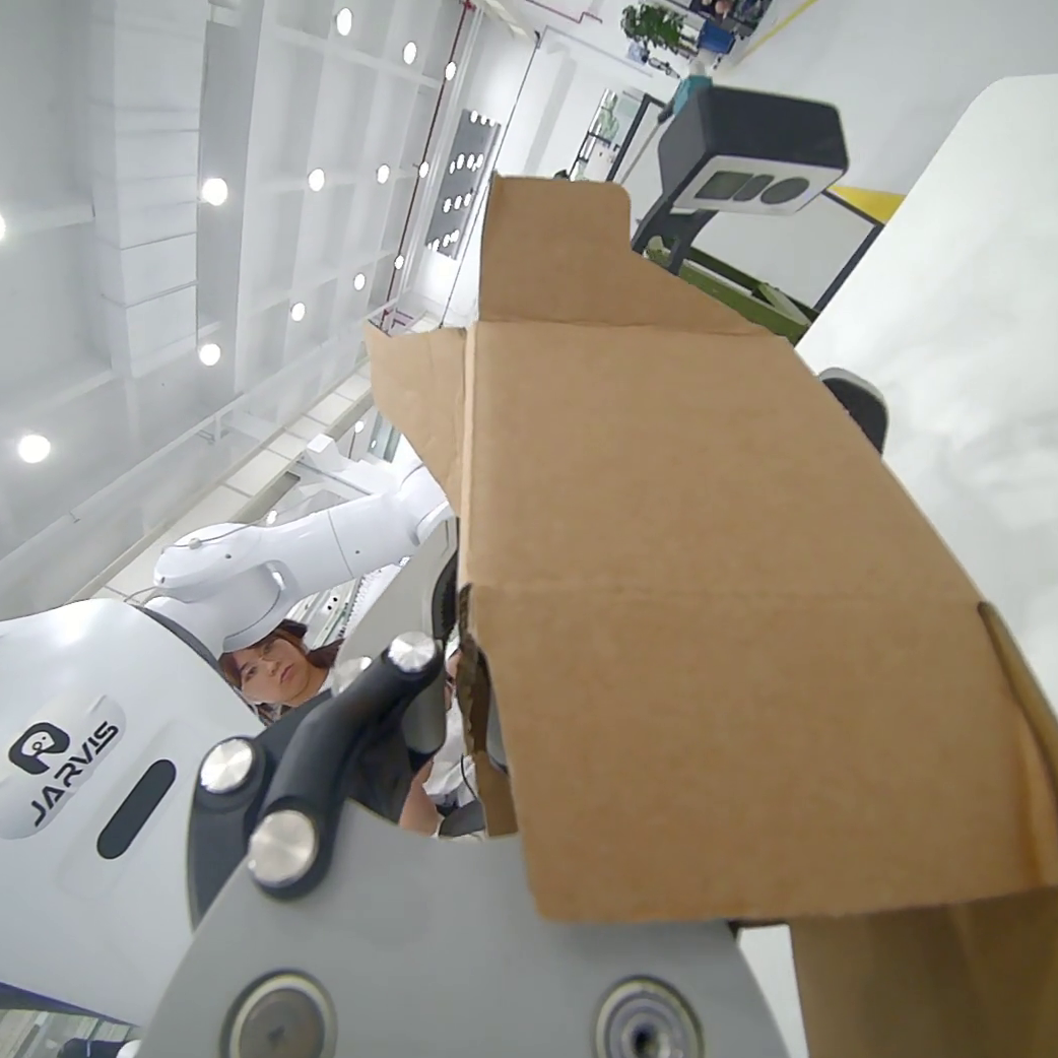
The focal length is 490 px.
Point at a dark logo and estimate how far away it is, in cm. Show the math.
Position in the image: (43, 738)
Endpoints: (20, 768), (57, 727)
Size in the image = sqrt((57 - 20)^2 + (768 - 727)^2) = 55 px
Physical size: about 3.2 cm
Distance = focal length * physical size / size in the image = 490 * 3.2 / 55 = 28.5 cm
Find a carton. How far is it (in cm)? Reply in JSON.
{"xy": [761, 702], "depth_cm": 5.9}
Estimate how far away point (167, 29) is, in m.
3.320
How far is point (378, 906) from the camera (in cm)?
5.0
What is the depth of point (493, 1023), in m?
0.042
